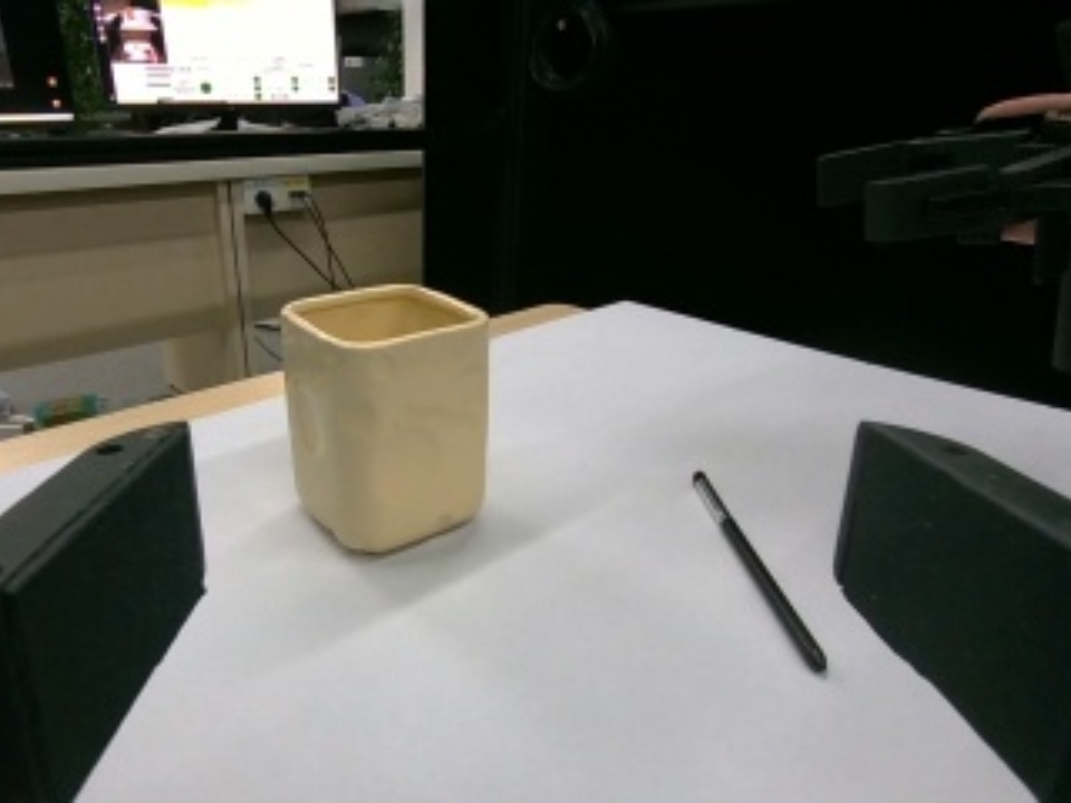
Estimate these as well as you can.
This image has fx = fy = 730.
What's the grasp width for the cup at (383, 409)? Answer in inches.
Something like 3.7 inches.
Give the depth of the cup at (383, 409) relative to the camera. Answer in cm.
It's 31.2 centimeters away.
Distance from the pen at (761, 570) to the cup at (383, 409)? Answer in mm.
188 millimeters or so.
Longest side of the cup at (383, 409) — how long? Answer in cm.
around 13.7 centimeters
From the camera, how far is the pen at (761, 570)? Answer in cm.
33.3 centimeters.
